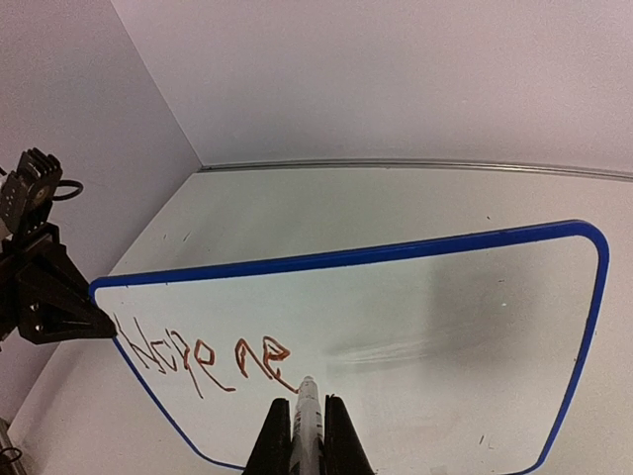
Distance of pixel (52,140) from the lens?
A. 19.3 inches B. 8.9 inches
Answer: A
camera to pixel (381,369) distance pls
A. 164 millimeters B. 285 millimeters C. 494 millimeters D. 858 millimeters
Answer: A
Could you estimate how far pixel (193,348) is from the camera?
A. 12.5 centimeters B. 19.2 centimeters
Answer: B
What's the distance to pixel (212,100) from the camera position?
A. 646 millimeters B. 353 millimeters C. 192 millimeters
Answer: A
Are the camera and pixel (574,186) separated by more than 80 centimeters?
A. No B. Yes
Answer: A
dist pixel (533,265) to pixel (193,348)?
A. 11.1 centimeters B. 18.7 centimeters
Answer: B
